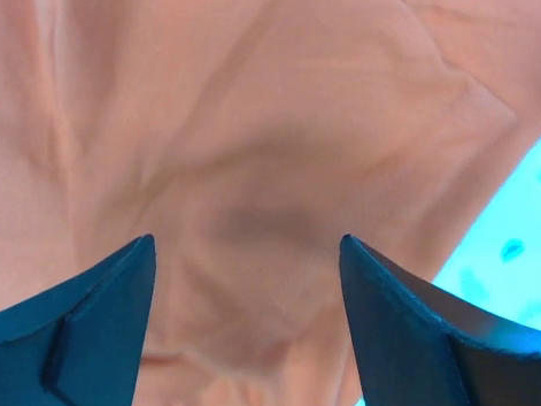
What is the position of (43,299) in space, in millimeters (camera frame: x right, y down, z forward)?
(-46, 20, 90)

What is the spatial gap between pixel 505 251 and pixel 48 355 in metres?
0.185

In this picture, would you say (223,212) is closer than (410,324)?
No

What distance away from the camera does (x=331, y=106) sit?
7.06 inches

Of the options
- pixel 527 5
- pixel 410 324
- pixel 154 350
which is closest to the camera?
pixel 410 324

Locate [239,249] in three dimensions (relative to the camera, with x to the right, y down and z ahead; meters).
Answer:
(-0.014, 0.020, 0.196)

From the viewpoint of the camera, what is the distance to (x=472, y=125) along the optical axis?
0.182 metres

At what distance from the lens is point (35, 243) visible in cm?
18.6

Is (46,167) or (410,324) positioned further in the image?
(46,167)

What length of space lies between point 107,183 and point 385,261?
12.2cm

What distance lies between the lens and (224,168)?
18.6 cm

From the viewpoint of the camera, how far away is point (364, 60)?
6.87 inches

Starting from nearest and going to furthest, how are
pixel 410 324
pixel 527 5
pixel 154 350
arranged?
pixel 410 324, pixel 527 5, pixel 154 350

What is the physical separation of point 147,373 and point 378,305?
135mm

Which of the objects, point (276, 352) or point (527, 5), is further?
point (276, 352)

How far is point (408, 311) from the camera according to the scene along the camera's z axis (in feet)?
0.290

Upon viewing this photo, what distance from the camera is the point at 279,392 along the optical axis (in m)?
0.213

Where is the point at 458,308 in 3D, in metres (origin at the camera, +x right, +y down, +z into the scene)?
(0.037, 0.021, 0.090)

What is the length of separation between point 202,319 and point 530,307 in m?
0.145

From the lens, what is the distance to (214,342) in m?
0.201

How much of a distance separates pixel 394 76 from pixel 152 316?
142mm

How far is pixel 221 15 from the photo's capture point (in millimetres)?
170

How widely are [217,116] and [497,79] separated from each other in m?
0.110
